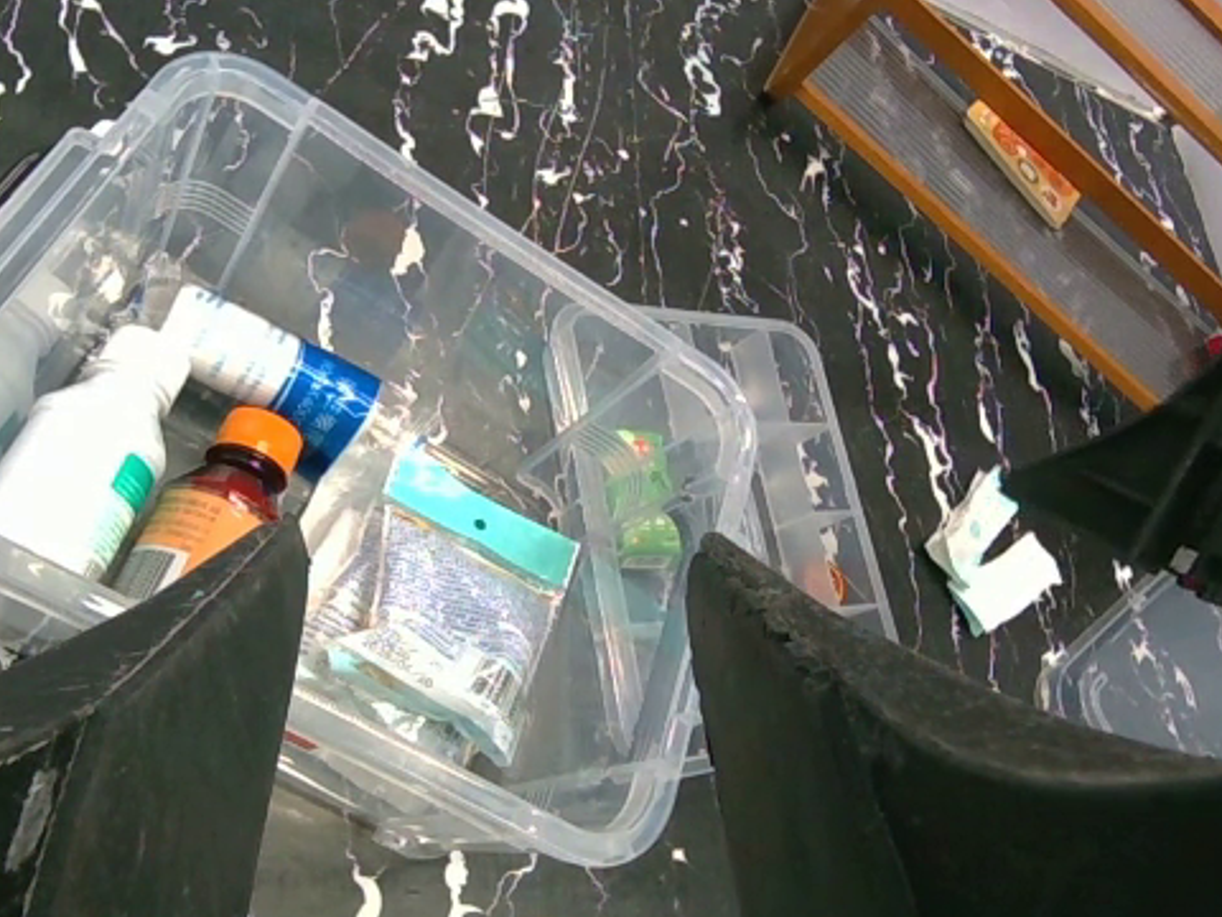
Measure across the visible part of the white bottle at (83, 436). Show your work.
Real size ≈ 4.3 cm
Opposite edges: (34, 408), (157, 479)
Apparent size = sqrt((157 - 34)^2 + (479 - 408)^2) = 142 px
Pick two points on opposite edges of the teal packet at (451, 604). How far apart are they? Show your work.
Real size ≈ 6.0 cm
Opposite edges: (380, 578), (545, 639)
Apparent size = sqrt((545 - 380)^2 + (639 - 578)^2) = 176 px
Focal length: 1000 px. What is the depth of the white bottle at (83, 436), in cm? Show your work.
Depth = focal length * real size / apparent size = 1000 * 4.3 / 142 = 30.3 cm
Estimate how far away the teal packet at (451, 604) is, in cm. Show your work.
Depth = focal length * real size / apparent size = 1000 * 6.0 / 176 = 34.1 cm
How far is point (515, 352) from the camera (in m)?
0.36
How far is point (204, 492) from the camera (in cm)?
31.9
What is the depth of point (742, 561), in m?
0.12
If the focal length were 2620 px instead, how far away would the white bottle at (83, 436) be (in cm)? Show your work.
Depth = focal length * real size / apparent size = 2620 * 4.3 / 142 = 79.3 cm
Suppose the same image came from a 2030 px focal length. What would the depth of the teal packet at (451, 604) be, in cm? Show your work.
Depth = focal length * real size / apparent size = 2030 * 6.0 / 176 = 69.2 cm
